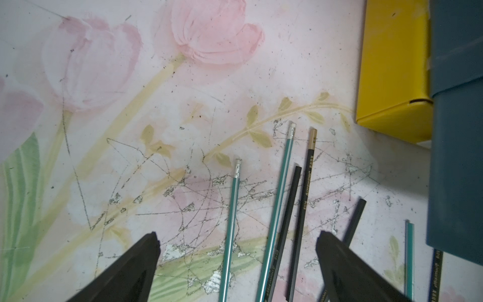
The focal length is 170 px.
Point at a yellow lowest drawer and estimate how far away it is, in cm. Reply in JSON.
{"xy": [395, 104], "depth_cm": 17.3}
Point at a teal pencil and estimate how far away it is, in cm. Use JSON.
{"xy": [279, 197], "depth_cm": 18.7}
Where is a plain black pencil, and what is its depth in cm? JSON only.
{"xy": [361, 203], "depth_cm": 20.6}
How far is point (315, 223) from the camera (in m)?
0.196
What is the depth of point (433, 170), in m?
0.138
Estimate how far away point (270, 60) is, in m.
0.216
